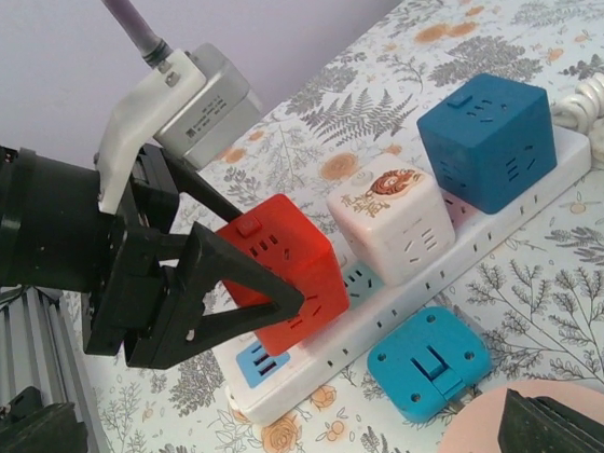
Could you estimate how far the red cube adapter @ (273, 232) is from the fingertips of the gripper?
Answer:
Distance is 17.1 cm.
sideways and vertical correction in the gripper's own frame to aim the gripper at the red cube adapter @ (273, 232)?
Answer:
Move 1.8 cm left and 2.4 cm down.
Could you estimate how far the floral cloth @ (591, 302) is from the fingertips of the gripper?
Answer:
Distance is 24.8 cm.
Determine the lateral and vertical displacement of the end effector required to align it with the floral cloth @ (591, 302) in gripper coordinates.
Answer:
Shift 17.0 cm right and 6.6 cm down.
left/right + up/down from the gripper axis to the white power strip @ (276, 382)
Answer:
Shift 1.7 cm left and 13.0 cm down.
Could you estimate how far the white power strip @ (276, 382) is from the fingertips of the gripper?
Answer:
Distance is 21.5 cm.
